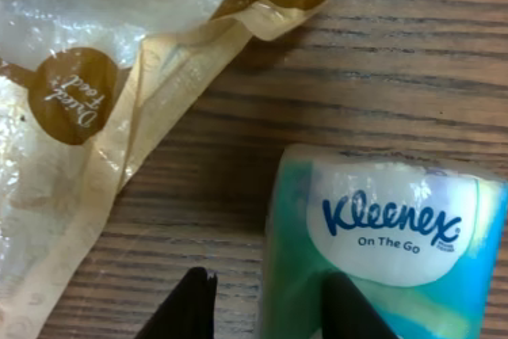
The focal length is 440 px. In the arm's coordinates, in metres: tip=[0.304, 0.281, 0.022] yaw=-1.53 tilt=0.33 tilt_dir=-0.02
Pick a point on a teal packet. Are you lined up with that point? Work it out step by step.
Teal packet: at (388, 217)
Where the gripper would land: (279, 293)
Gap right in the picture ≈ 0.022 m
Gap up in the picture ≈ 0.018 m
Picture right, in the arm's axes = (cos(yaw), sin(yaw)) = (cos(-1.53), sin(-1.53)) = (0.041, -0.999)
Picture up, in the arm's axes = (-sin(yaw), cos(yaw)) = (0.999, 0.041)
Move = gap right × picture right + gap up × picture up = 0.022 × (0.041, -0.999) + 0.018 × (0.999, 0.041) = (0.019, -0.021) m
Goal = tip + move = (0.304, 0.281) + (0.019, -0.021) = (0.323, 0.260) m
Distance to move = √(0.019² + (-0.021)²) = 0.028 m
Lined up (within 0.02 m)? 0.028 ≥ 0.02, so no
